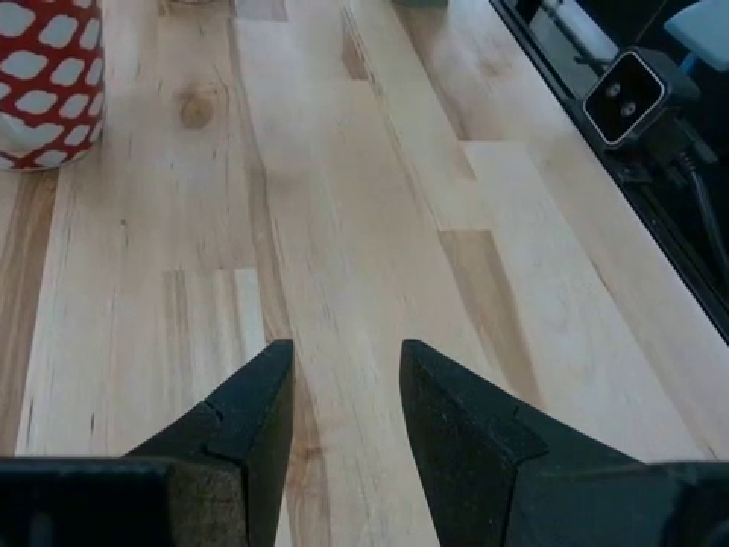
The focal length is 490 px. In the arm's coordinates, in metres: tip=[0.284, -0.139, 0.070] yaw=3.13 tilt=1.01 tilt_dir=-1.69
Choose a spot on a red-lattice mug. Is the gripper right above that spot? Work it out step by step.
Red-lattice mug: pixel (20, 76)
Where the gripper would land: (301, 470)
Offset right in the picture ≈ -0.115 m
Offset up in the picture ≈ 0.118 m
Picture right, in the arm's axes = (cos(yaw), sin(yaw)) = (cos(3.13), sin(3.13)) = (-1.000, 0.012)
Picture up, in the arm's axes = (-sin(yaw), cos(yaw)) = (-0.012, -1.000)
Move = offset right × picture right + offset up × picture up = -0.115 × (-1.000, 0.012) + 0.118 × (-0.012, -1.000) = (0.114, -0.119) m
Goal = tip + move = (0.284, -0.139) + (0.114, -0.119) = (0.398, -0.258) m
Length of the move = √(0.114² + (-0.119)²) = 0.165 m
Lined up (within 0.02 m)? 0.165 ≥ 0.02, so no
